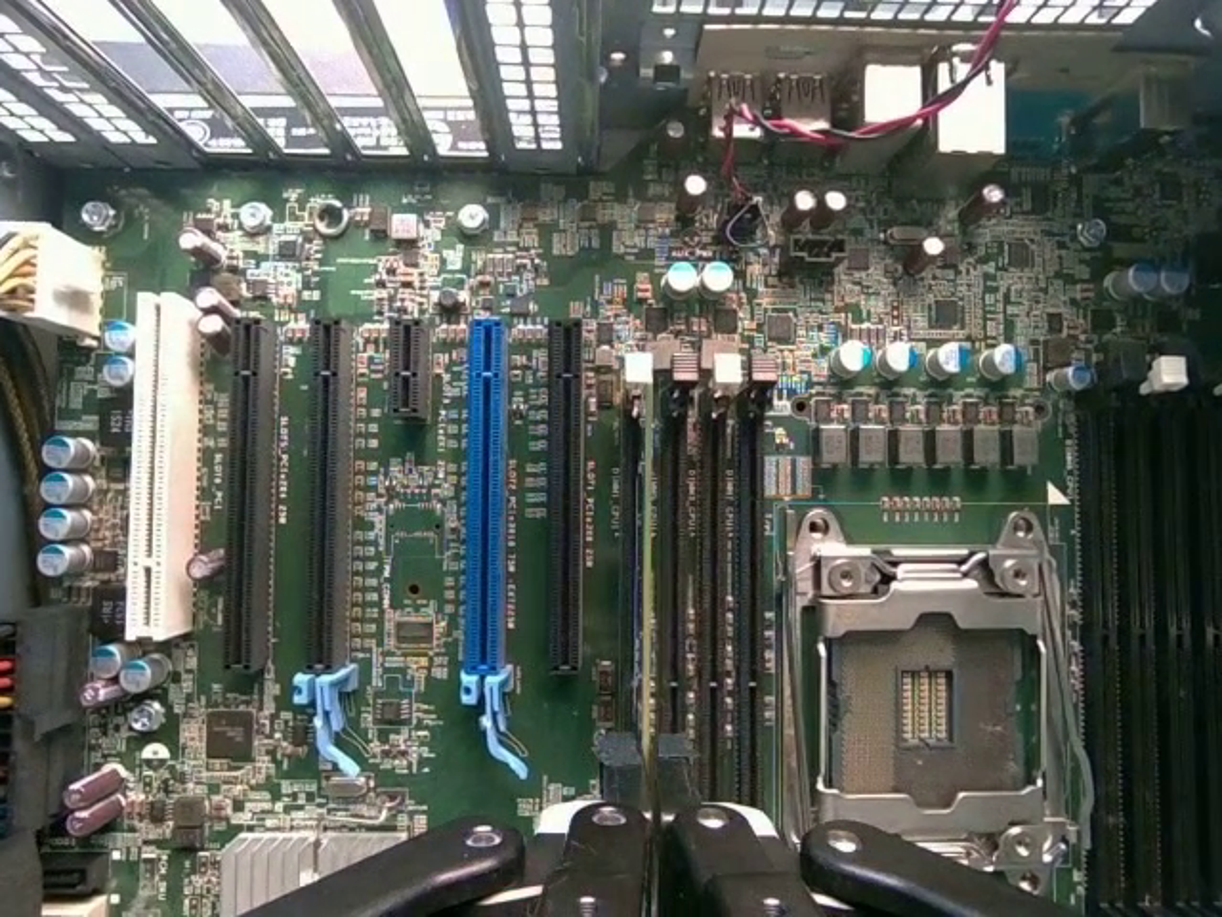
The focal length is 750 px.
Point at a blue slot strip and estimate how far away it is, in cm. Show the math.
Pixel: (487, 505)
Edge pixels: (473, 318), (495, 756)
Span in the image = √((495 − 473)² + (756 − 318)²) = 439 px
Physical span ≈ 11.0 cm
Depth = focal length × physical span / span in the image = 750 × 11.0 / 439 = 18.8 cm
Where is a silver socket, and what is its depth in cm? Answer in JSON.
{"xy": [927, 698], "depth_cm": 19.8}
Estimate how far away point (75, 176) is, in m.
0.20
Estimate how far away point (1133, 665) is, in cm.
20.0
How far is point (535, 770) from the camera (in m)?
0.20
